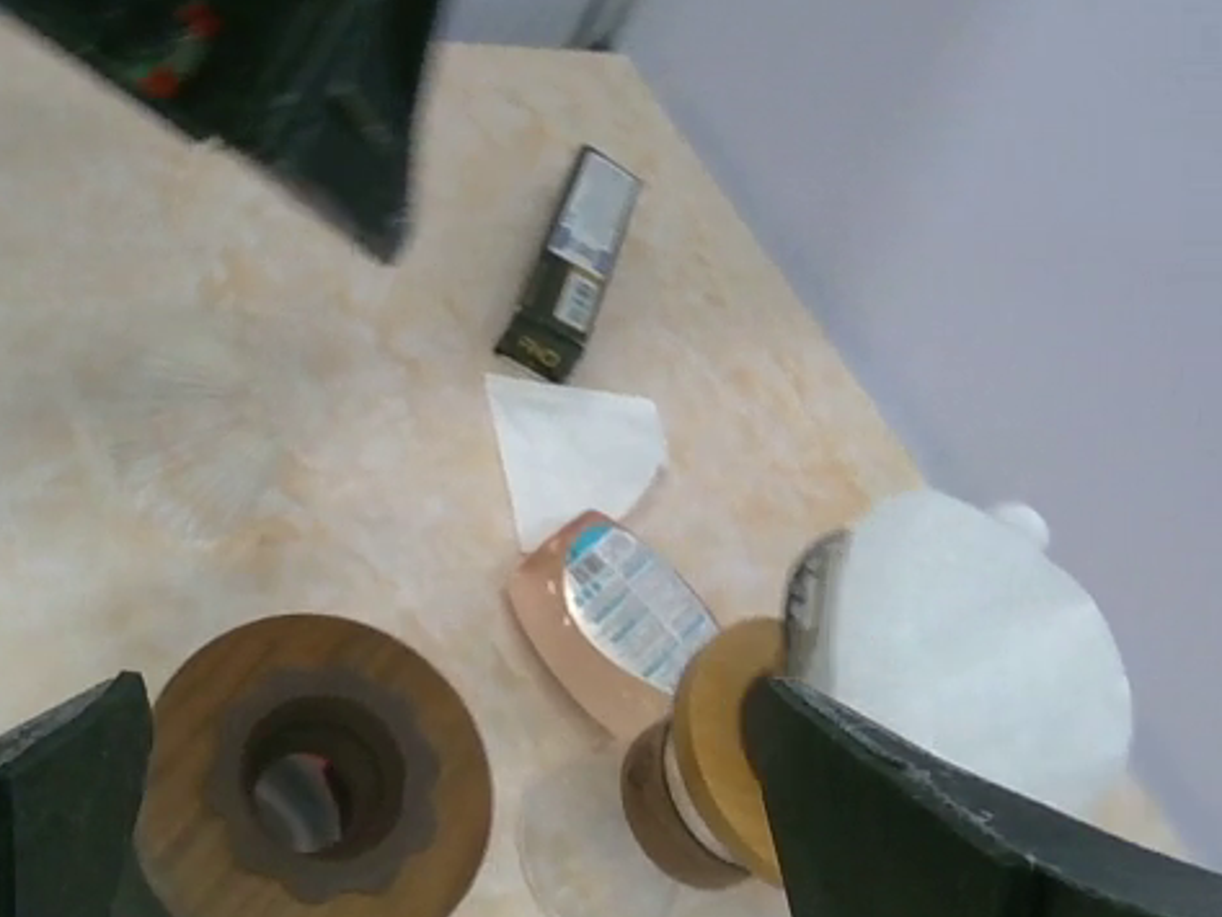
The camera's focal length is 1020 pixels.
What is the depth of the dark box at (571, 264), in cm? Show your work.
Actual size ≈ 4.6 cm
Edge pixels: (540, 251), (609, 280)
Size in pixels = sqrt((609 - 540)^2 + (280 - 251)^2) = 75 px
Depth = focal length * actual size / size in pixels = 1020 * 4.6 / 75 = 62.6 cm
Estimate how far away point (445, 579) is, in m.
0.506
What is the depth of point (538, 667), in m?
0.503
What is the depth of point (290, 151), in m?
0.215
